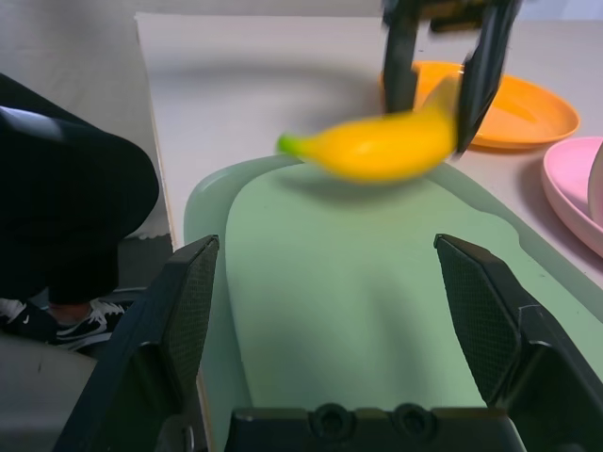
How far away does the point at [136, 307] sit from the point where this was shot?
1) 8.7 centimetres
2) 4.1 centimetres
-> 1) 8.7 centimetres
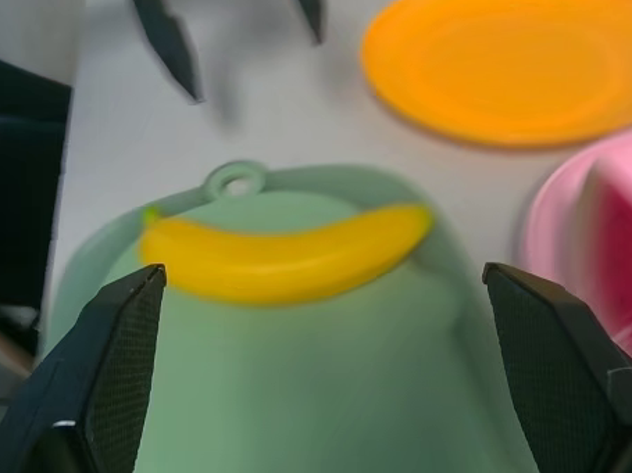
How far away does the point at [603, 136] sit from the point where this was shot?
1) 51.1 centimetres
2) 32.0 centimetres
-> 2) 32.0 centimetres
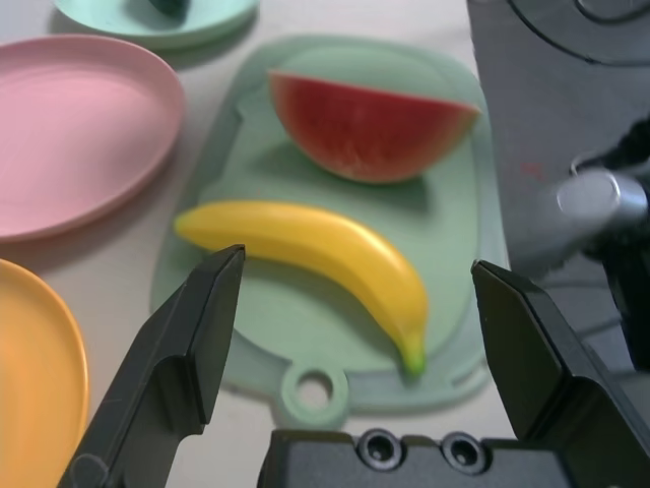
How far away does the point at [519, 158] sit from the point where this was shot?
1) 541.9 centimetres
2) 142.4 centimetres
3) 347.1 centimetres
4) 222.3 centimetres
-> 2) 142.4 centimetres
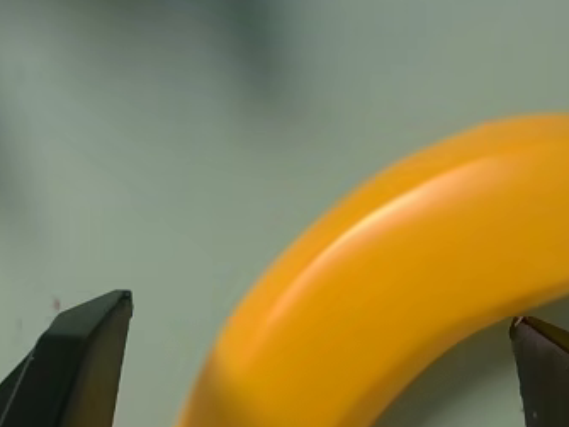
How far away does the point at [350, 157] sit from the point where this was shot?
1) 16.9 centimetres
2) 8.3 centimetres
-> 1) 16.9 centimetres
